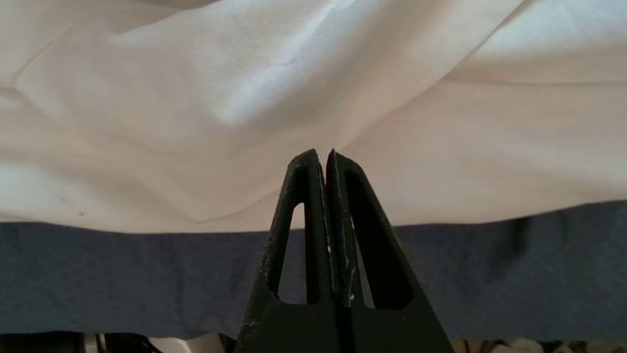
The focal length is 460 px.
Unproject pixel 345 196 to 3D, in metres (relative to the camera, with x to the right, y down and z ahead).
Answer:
(0.007, 0.005, 0.111)

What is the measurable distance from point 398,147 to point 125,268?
14.1cm

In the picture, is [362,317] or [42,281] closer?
[362,317]

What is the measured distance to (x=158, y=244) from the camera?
210 mm

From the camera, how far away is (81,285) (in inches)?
8.37

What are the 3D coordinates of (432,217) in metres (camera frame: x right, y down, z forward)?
(0.047, 0.016, 0.183)

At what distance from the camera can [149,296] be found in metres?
0.221

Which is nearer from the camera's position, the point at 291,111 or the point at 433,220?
the point at 291,111

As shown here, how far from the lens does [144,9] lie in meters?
0.145

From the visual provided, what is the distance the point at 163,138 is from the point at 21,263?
0.429 feet

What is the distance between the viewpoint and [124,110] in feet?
0.449

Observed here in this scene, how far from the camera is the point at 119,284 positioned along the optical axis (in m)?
0.215

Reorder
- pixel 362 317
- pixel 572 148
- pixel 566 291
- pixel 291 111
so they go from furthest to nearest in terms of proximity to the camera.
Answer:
pixel 566 291, pixel 572 148, pixel 291 111, pixel 362 317

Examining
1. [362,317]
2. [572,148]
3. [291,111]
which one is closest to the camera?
[362,317]

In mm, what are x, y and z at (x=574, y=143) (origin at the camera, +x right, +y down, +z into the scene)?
(101, -13, 181)

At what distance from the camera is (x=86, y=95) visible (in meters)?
0.141

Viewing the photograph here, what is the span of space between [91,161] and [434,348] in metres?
0.125

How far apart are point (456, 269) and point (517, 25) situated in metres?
0.120

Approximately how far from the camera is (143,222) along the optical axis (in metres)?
0.161

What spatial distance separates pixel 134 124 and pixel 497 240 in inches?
6.84

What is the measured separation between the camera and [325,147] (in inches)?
5.92

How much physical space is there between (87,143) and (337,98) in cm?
8.5
